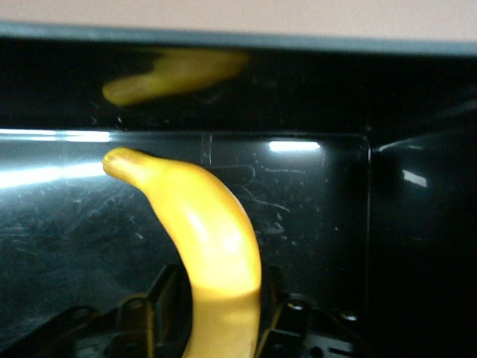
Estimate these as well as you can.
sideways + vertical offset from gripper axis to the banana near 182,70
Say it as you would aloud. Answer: Left: one centimetre / up: ten centimetres.
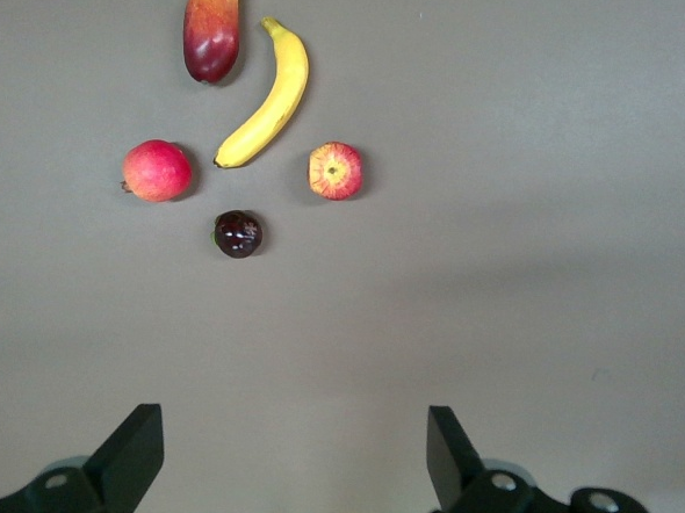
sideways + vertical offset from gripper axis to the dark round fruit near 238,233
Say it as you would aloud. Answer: Left: nine centimetres / up: six centimetres.
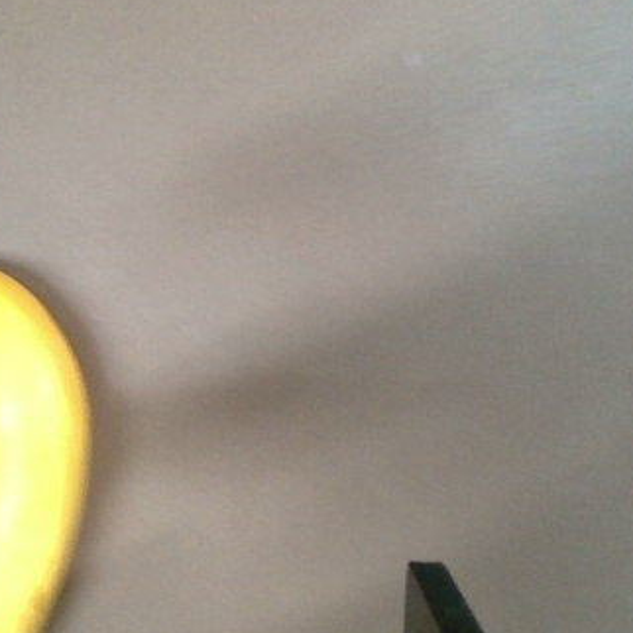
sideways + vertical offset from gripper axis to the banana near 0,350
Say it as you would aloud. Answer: Left: six centimetres / up: five centimetres.
